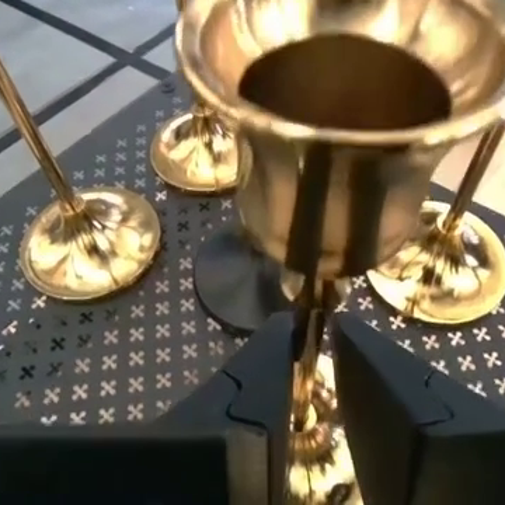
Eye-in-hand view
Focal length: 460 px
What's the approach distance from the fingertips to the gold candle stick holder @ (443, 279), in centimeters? 9.7
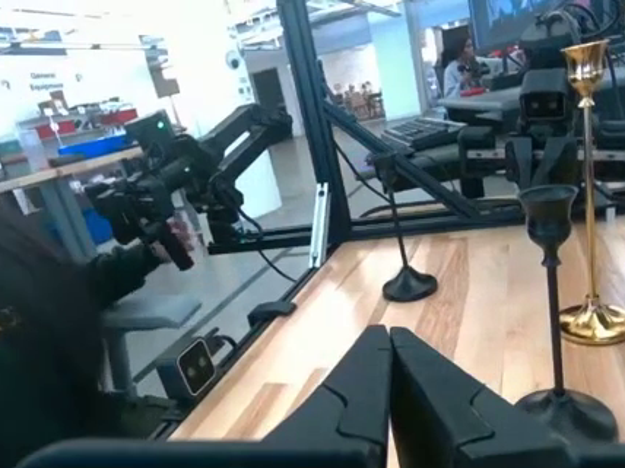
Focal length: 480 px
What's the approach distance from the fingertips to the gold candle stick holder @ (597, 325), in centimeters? 27.0
